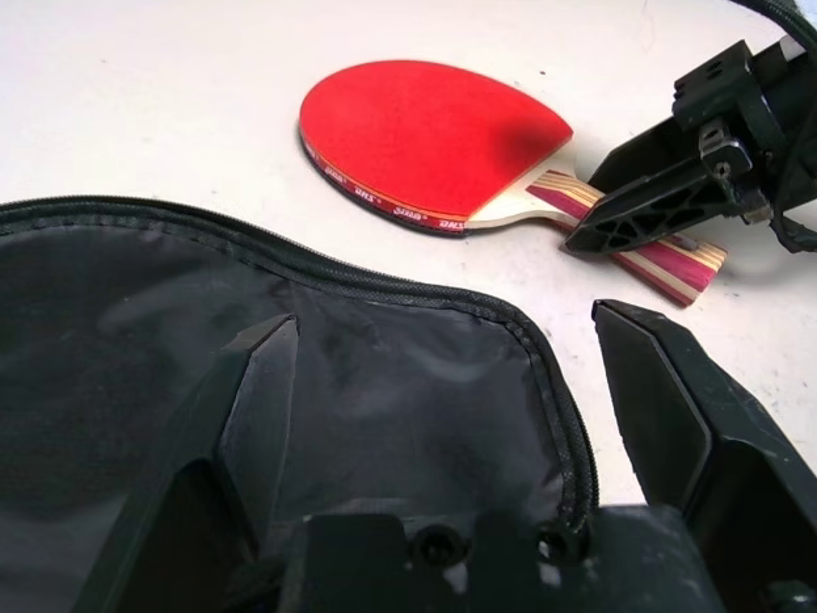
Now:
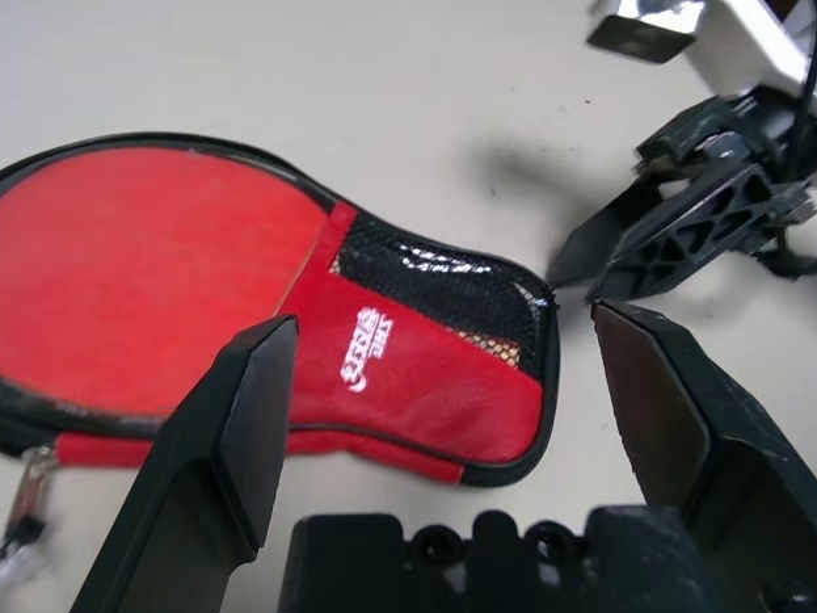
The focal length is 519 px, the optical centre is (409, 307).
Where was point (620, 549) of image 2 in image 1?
on the gripper
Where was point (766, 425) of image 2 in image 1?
on the gripper
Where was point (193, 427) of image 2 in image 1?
on the gripper
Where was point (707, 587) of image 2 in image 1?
on the gripper
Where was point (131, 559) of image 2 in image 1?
on the gripper
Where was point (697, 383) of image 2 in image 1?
on the gripper
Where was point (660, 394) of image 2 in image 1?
on the gripper
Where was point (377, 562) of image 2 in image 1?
on the gripper
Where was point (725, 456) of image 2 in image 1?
on the gripper
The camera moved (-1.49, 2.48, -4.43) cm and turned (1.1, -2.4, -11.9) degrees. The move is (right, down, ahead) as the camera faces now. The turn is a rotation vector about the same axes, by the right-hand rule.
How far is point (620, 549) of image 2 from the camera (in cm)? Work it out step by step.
Same point in image 1: it moves with the camera, so can't triangulate
Estimated depth ~ 6.0 cm
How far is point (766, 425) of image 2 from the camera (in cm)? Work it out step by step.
Same point in image 1: it moves with the camera, so can't triangulate
Estimated depth ~ 7.9 cm
